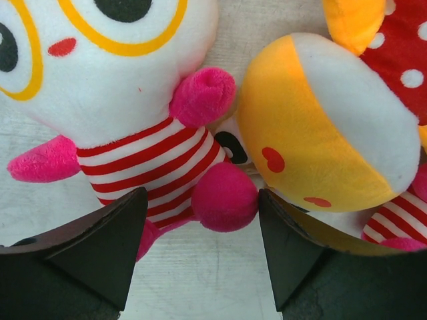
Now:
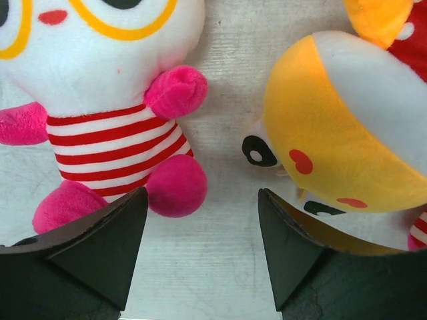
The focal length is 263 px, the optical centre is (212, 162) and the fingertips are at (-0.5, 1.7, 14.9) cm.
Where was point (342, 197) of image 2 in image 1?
[309, 196]
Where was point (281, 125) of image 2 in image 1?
[256, 122]
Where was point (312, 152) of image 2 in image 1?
[285, 150]
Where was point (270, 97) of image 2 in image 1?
[245, 94]
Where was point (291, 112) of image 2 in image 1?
[266, 109]
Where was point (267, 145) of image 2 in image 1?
[239, 141]
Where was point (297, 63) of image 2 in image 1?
[276, 62]
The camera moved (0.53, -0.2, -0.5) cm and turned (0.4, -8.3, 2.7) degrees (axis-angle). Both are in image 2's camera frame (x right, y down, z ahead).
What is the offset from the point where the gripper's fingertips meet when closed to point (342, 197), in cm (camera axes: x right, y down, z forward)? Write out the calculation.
Same point in image 1: (309, 196)
Lens distortion: small
Corrected for the turn = (309, 196) rotated by (-0.4, 8.3, -2.7) degrees = (357, 194)
Parallax in x = 357 − 342 = 15 px
Pixels from centre = 357 − 212 = 145 px
Depth = (focal length × move right − pixels from centre × move ahead) ÷ parallax = (263 × 0.53 − 145 × (-0.5)) ÷ 15 = (139.39 − (-72.5)) ÷ 15 = 211.89 ÷ 15 = 14.1 cm
Right of the camera ≈ 7.1 cm
Down from the camera ≈ 1.8 cm
From the fingertips = (right, down, depth) − fingertips = (7.1, 1.8, 14.1) − (-0.5, 1.7, 14.9) = (7.6, 0.1, -0.8) cm
Between the fingers? no
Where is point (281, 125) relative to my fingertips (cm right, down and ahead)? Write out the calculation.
Same point in image 1: (256, 122)
Lens distortion: small
Corrected for the turn = (256, 122) rotated by (-0.4, 8.3, -2.7) degrees = (294, 119)
Parallax in x = 294 − 281 = 13 px
Pixels from centre = 294 − 212 = 82 px
Depth = (focal length × move right − pixels from centre × move ahead) ÷ parallax = (263 × 0.53 − 82 × (-0.5)) ÷ 13 = (139.39 − (-41)) ÷ 13 = 180.39 ÷ 13 = 13.9 cm
Right of the camera = (x − centre x) × depth ÷ focal length = (281 − 212) × 13.9 ÷ 263 = 3.6 cm
Down from the camera = (y − centre y) × depth ÷ focal length = (125 − 162) × 13.9 ÷ 263 = -2.0 cm
From the fingertips = (right, down, depth) − fingertips = (3.6, -2.0, 13.9) − (-0.5, 1.7, 14.9) = (4.1, -3.7, -1.0) cm
Between the fingers? no
